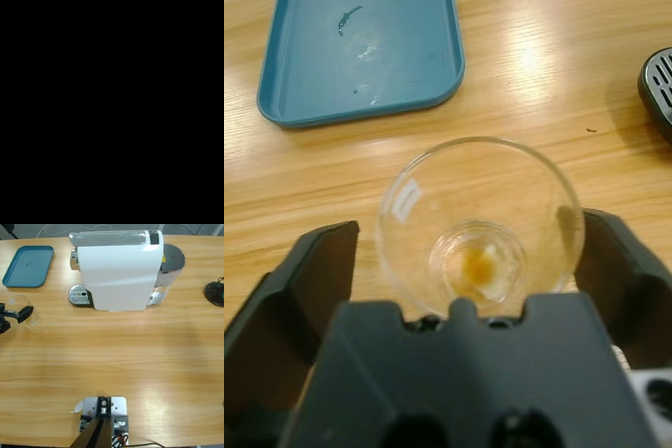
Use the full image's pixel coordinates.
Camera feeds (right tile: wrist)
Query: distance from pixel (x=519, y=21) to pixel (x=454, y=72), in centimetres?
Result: 8.2cm
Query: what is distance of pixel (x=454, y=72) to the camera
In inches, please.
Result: 9.2in
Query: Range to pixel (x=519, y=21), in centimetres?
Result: 25.2cm
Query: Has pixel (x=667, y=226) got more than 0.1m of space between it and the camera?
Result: Yes
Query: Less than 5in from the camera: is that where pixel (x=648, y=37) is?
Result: No
